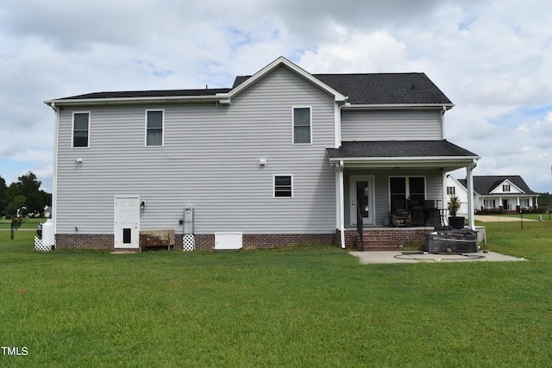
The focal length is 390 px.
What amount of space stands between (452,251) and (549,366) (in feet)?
30.3

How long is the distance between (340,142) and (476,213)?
45.5m

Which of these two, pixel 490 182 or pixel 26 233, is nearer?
pixel 26 233

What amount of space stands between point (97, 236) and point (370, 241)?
33.9ft

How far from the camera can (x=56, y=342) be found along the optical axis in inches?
180

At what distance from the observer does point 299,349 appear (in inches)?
170

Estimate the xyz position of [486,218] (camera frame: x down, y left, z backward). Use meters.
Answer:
(3.62, -22.13, -41.34)

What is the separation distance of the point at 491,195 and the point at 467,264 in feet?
174

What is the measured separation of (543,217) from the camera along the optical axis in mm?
42188

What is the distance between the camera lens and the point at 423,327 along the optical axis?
4.98m

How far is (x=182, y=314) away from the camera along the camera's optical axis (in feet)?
18.7

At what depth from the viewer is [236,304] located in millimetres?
6199

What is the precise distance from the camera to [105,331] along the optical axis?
196 inches

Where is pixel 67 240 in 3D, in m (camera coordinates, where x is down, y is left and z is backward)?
(2.18, 8.11, -15.34)

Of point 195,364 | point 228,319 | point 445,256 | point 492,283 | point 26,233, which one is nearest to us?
point 195,364

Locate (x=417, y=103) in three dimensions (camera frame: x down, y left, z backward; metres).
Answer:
(-3.26, -5.73, -16.00)

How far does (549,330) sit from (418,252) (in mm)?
7947

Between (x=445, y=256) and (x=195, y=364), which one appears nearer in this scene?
(x=195, y=364)

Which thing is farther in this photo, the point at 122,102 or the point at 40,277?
the point at 122,102

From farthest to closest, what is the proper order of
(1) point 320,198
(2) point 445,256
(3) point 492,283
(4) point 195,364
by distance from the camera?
(1) point 320,198 → (2) point 445,256 → (3) point 492,283 → (4) point 195,364

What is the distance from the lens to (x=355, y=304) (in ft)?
20.0

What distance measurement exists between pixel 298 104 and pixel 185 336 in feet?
38.3

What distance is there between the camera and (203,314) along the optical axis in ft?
18.6
